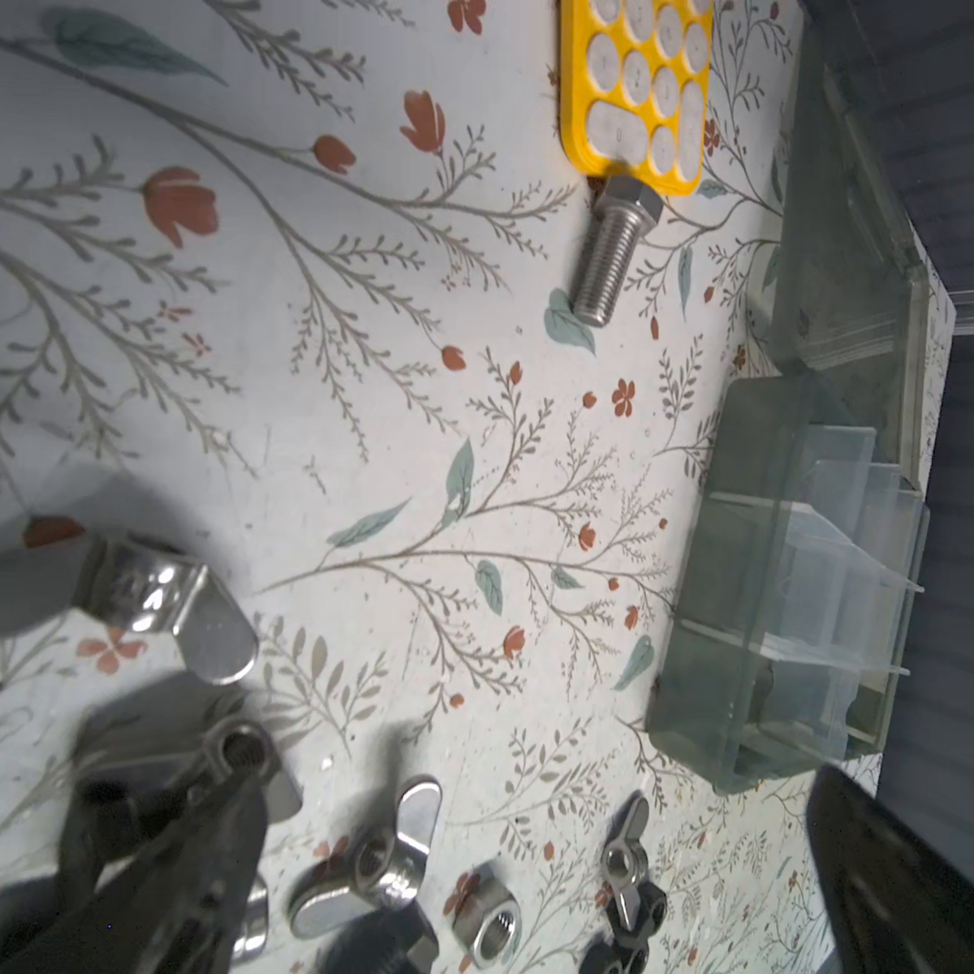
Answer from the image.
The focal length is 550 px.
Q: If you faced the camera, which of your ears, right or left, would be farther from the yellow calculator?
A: right
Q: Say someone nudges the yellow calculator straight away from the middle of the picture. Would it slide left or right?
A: right
